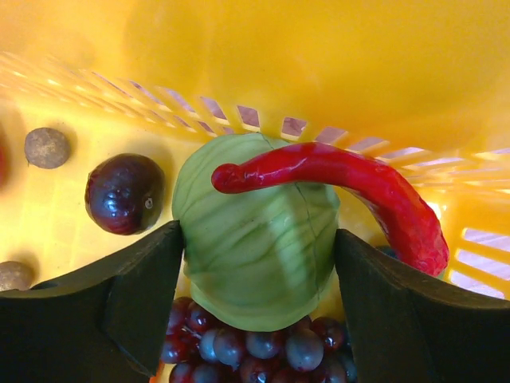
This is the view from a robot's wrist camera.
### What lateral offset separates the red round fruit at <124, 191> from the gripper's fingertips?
Looks like 79 mm left.

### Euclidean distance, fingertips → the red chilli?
Around 67 mm to the red chilli.

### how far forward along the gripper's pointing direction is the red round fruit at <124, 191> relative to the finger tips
About 35 mm, forward only.

